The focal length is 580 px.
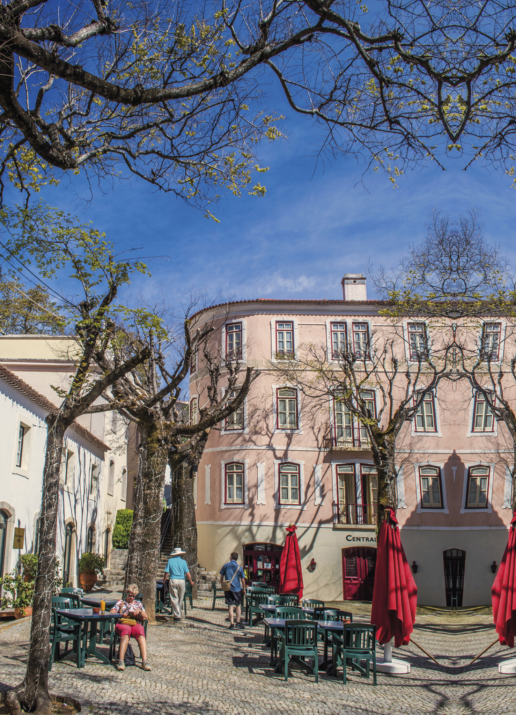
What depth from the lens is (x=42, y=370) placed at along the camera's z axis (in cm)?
2362

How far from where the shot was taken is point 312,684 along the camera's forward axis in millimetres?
9141

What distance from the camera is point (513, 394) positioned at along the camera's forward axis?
2622 cm

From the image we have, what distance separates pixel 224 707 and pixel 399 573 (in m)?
4.15

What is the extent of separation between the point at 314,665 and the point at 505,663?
376cm

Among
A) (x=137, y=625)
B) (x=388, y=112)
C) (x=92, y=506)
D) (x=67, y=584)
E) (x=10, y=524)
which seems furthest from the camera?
(x=92, y=506)

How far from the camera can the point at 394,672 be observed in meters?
10.3

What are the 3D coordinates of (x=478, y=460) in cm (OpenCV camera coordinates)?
(970, 454, 2555)

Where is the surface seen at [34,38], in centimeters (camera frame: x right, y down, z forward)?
(-193, -275, 501)

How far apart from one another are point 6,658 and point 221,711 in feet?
12.5

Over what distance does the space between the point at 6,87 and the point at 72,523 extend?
729 inches

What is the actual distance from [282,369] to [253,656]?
15.3 meters

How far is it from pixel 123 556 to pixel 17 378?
1408cm

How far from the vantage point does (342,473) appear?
2523 centimetres

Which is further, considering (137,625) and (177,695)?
(137,625)

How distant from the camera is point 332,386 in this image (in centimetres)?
2545

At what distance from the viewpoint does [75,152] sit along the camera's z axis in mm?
7762

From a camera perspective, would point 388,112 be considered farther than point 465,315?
No

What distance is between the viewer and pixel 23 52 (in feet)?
15.1

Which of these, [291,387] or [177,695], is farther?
[291,387]

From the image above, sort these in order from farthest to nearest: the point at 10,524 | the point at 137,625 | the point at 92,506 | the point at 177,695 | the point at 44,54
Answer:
the point at 92,506, the point at 10,524, the point at 137,625, the point at 177,695, the point at 44,54

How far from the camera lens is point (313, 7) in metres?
5.10

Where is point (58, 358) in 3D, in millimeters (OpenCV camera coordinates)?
(-8190, 21, 23844)
